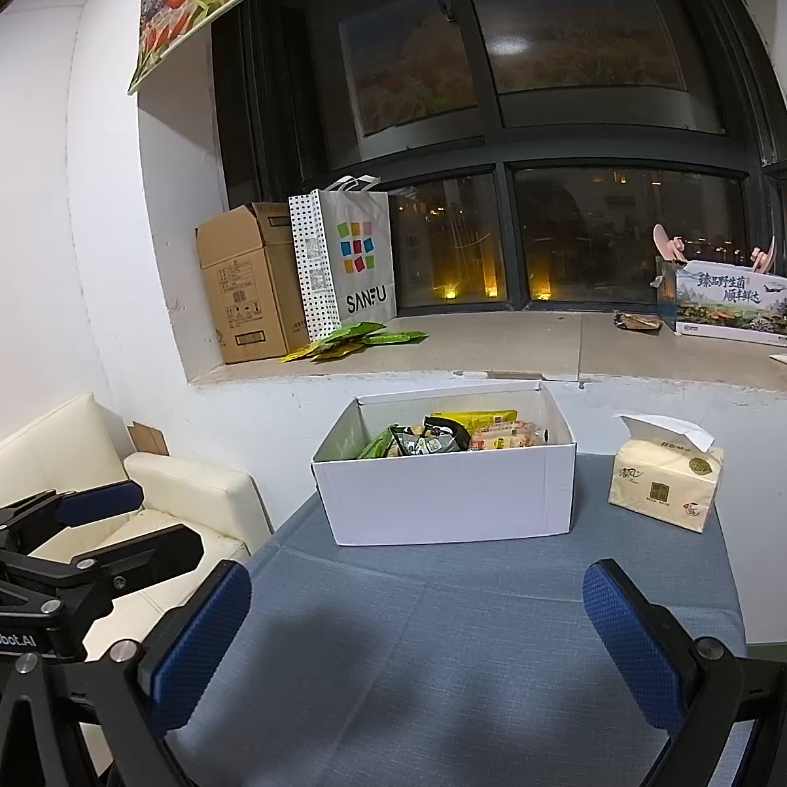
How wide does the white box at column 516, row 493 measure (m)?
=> about 0.281 meters
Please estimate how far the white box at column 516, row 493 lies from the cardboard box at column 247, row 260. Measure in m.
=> about 0.818 meters
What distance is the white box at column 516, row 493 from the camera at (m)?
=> about 0.420 meters
